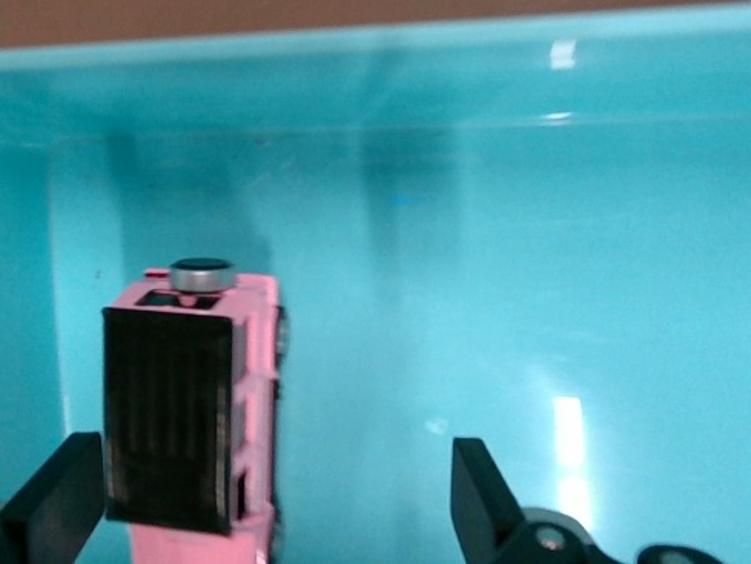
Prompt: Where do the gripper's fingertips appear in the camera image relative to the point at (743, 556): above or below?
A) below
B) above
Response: B

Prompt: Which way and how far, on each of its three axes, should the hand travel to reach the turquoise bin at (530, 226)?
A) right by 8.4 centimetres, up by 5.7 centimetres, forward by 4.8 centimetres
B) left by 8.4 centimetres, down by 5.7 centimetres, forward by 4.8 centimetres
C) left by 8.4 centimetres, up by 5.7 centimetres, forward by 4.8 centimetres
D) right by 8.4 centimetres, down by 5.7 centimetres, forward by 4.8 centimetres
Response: A

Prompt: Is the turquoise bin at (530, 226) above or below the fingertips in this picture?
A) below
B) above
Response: B

